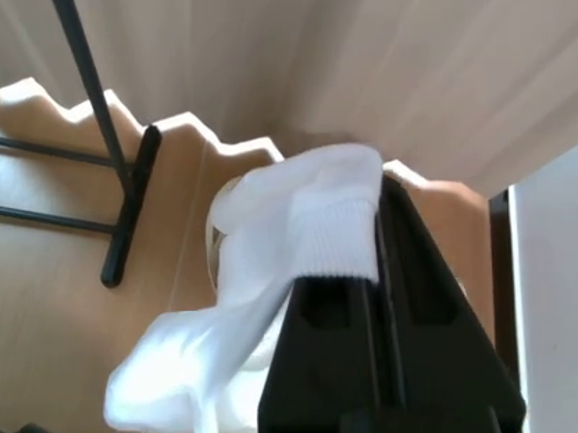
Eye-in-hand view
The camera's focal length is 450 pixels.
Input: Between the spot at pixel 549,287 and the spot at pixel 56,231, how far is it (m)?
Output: 1.151 metres
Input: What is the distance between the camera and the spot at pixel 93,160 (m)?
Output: 1.139 metres
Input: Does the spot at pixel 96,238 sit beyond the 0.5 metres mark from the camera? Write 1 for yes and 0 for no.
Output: 1
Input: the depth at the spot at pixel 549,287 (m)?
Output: 1.022 metres
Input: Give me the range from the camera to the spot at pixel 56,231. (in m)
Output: 1.075 metres
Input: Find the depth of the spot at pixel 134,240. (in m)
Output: 1.100 metres
